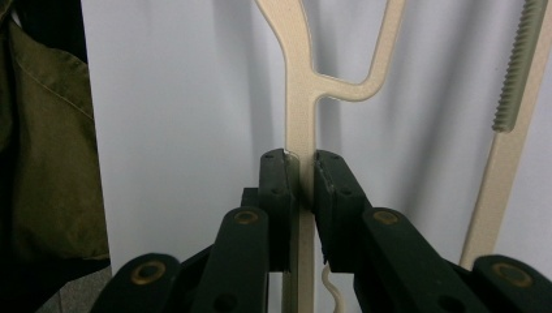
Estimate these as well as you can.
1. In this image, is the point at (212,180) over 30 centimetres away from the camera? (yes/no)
No.
